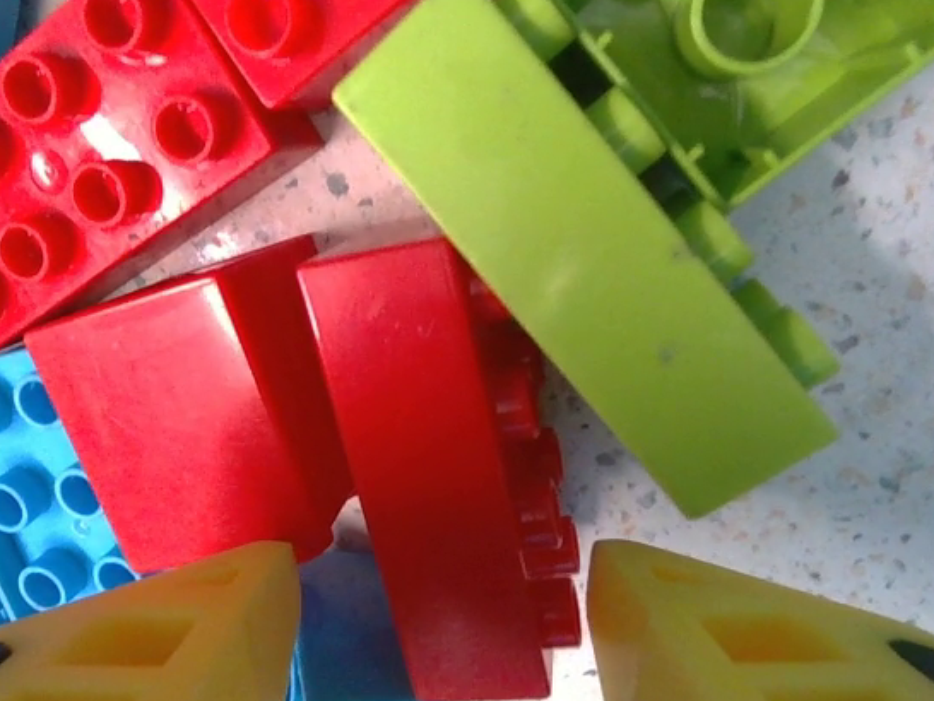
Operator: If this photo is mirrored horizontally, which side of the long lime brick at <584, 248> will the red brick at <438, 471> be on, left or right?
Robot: right
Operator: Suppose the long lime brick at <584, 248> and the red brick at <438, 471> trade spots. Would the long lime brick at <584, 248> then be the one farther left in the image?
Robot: yes
